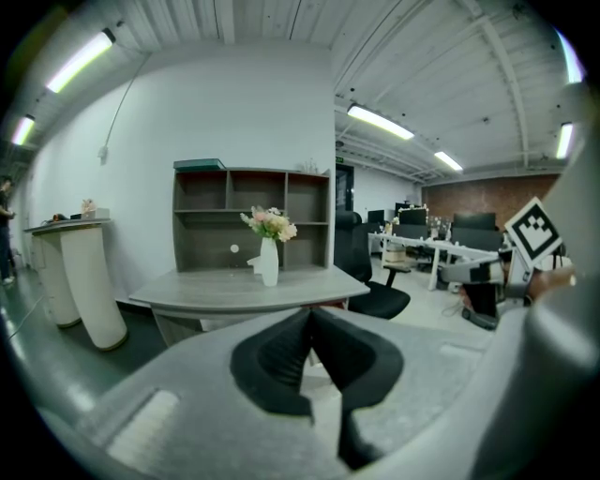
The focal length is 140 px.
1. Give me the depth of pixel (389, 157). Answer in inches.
125.9 in
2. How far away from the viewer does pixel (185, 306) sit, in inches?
15.3 in
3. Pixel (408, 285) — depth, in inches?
81.2 in
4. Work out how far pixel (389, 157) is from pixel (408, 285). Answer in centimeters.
324.4 cm
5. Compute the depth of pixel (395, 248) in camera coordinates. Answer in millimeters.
2686 mm
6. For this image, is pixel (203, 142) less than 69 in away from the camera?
Yes
